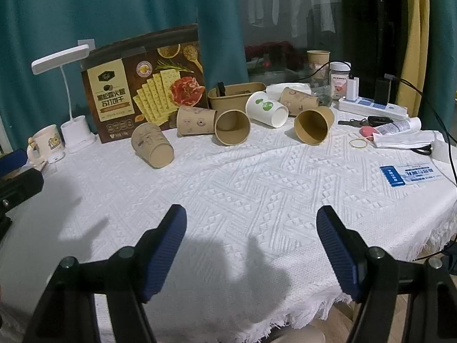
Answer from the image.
**Question:** Find the true width of the white cup at (263, 109). Answer in a sentence.
**Answer:** I'd estimate 2.2 inches.

**Question:** Depth estimate for the brown paper cup at (151, 145), please. Answer in a sentence.
**Answer:** I'd say 15.0 inches.

**Question:** Quick one: depth of the cracker box? Answer in a sentence.
**Answer:** I'd say 19.1 inches.

**Question:** If you measured the white cup at (263, 109) with a tape, what would you get along its longest side? Tell me briefly.
**Answer:** Estimated 4.0 inches.

**Question:** Estimate the distance between the camera and the white cup at (263, 109). Tell me briefly.
**Answer:** Depth: 19.3 inches.

